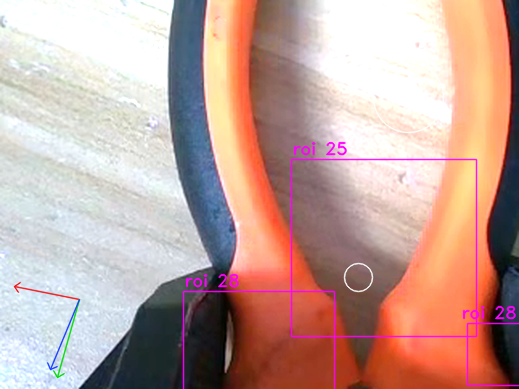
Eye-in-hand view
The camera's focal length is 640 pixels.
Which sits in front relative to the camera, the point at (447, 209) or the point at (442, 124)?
the point at (447, 209)
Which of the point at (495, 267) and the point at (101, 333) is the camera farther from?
the point at (101, 333)
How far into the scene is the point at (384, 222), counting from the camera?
roughly 0.107 m
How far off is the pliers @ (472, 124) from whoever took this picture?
roughly 0.092 m
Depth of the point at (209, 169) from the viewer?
roughly 0.094 m
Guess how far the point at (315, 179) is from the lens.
roughly 0.110 m
